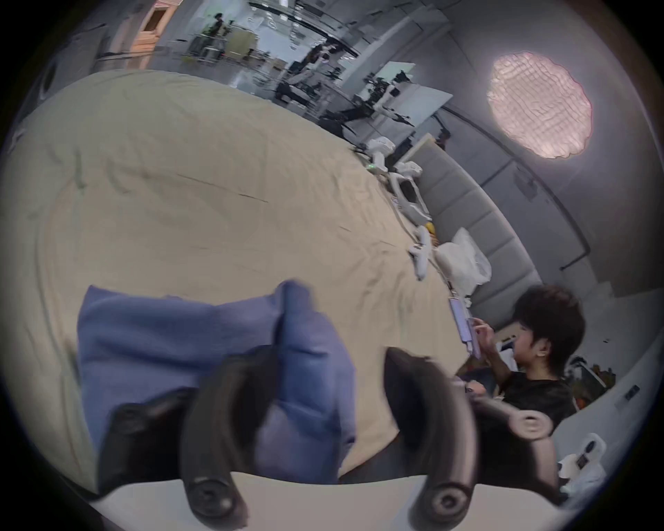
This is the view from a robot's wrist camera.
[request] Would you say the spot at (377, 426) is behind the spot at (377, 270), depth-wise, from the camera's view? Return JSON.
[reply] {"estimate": false}
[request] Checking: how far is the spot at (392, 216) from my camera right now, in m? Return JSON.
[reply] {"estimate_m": 0.642}
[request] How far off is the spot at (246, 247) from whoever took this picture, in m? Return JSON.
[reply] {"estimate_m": 0.222}
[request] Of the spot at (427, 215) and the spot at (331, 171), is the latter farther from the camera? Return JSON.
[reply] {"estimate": false}
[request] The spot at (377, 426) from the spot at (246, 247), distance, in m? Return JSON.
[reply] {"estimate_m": 0.280}
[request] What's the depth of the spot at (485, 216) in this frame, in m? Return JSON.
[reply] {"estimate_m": 0.703}
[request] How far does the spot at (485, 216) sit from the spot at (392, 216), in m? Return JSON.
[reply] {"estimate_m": 0.503}
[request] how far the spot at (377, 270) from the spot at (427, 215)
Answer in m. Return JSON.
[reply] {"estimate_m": 0.549}
